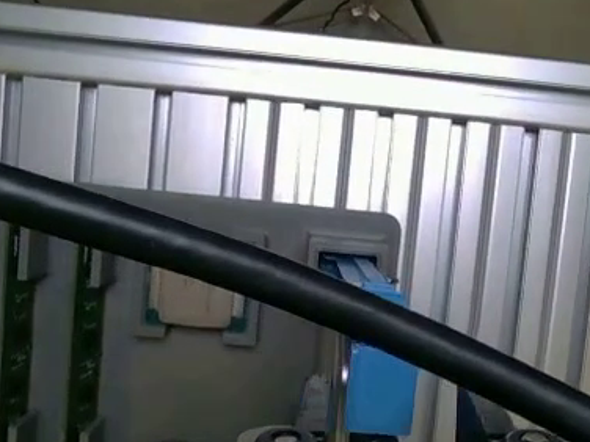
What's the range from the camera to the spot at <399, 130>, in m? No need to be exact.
Depth: 0.33 m.
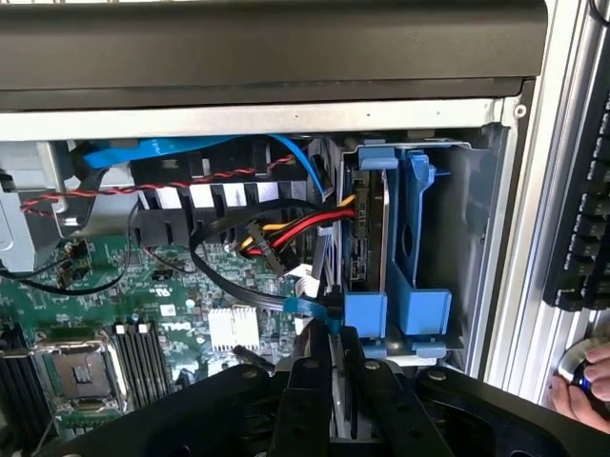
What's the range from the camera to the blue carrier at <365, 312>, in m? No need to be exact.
Depth: 0.19 m.
